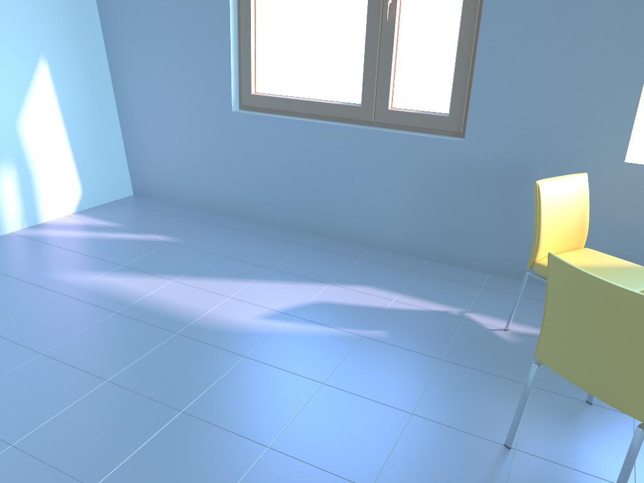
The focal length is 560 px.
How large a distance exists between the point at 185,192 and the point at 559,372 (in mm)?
2909

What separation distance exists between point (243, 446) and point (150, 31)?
2.86m

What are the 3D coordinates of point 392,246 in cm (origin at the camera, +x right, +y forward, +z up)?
(42, 332, -3)

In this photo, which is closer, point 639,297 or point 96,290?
point 639,297

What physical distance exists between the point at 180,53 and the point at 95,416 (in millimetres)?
2461

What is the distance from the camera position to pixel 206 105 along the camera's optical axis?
11.8ft

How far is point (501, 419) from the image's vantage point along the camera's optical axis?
196 centimetres

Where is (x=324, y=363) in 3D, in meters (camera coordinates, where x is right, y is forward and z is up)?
(0.01, 2.24, -0.49)

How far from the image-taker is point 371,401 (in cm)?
203

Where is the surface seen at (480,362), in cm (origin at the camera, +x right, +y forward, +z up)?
(65, 229, -50)

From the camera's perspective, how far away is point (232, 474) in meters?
1.68

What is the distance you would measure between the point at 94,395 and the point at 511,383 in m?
1.56

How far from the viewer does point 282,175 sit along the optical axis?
11.5 feet

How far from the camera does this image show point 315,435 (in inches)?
72.9

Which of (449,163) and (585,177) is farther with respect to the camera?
(449,163)

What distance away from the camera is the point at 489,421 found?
1.95 meters

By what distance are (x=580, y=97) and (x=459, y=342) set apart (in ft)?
4.23

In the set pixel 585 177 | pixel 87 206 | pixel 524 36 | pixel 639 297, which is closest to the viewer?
pixel 639 297

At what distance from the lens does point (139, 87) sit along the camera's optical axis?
381 centimetres

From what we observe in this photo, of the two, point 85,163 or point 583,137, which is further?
point 85,163

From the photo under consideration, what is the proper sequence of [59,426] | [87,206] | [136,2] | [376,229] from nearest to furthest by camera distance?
1. [59,426]
2. [376,229]
3. [136,2]
4. [87,206]

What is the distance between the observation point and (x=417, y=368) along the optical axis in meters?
2.23

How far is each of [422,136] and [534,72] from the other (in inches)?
25.1
